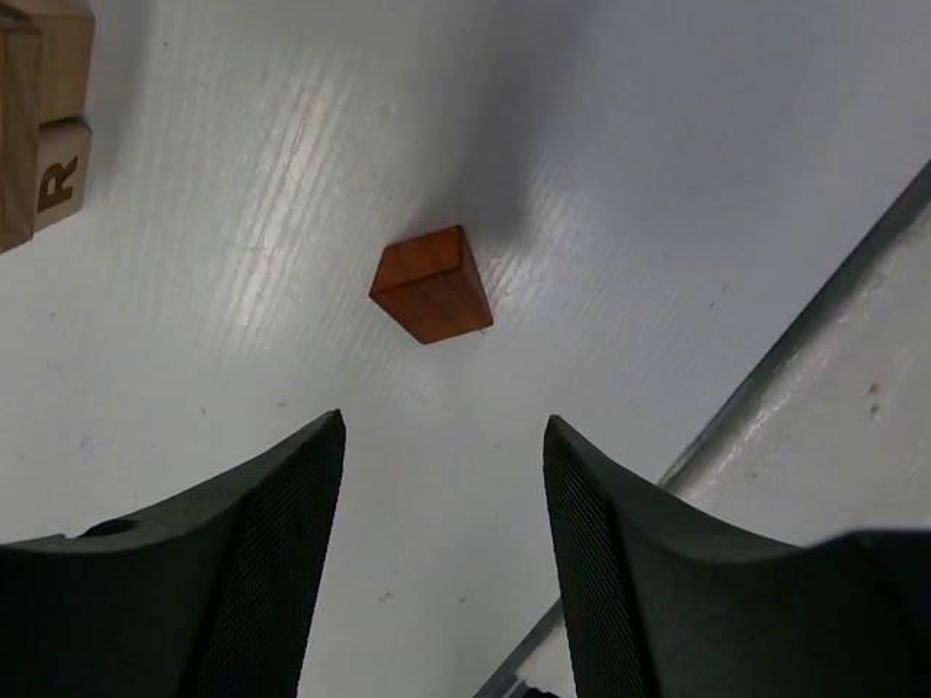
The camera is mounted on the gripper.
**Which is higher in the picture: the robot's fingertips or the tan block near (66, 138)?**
the tan block near (66, 138)

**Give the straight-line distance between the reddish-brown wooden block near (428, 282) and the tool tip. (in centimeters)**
4.2 cm

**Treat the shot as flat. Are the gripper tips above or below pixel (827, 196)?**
below

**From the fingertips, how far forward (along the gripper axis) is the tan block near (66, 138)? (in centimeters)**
7.5 cm

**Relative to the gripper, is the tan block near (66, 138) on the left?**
yes

